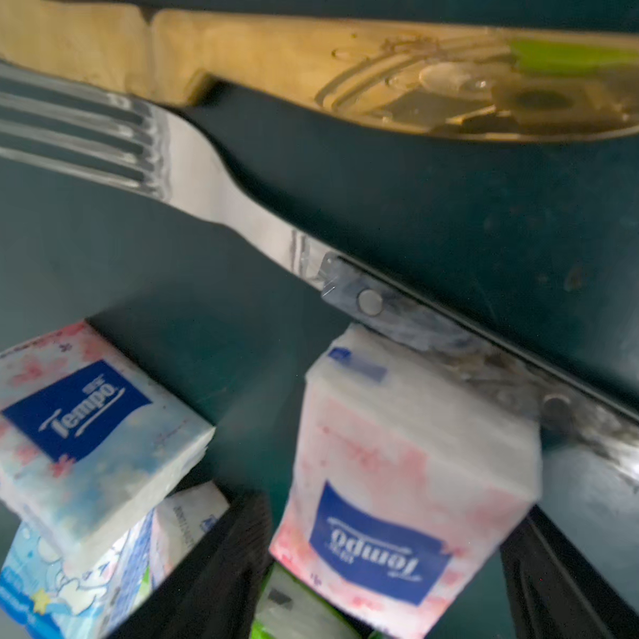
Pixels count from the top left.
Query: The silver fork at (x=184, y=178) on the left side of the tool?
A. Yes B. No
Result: A. Yes
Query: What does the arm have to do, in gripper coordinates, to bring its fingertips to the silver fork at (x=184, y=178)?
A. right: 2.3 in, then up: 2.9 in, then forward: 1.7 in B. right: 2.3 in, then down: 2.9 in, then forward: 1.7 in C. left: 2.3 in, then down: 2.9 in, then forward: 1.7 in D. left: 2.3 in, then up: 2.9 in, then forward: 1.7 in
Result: D. left: 2.3 in, then up: 2.9 in, then forward: 1.7 in
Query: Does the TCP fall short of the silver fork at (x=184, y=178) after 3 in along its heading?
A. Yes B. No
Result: B. No
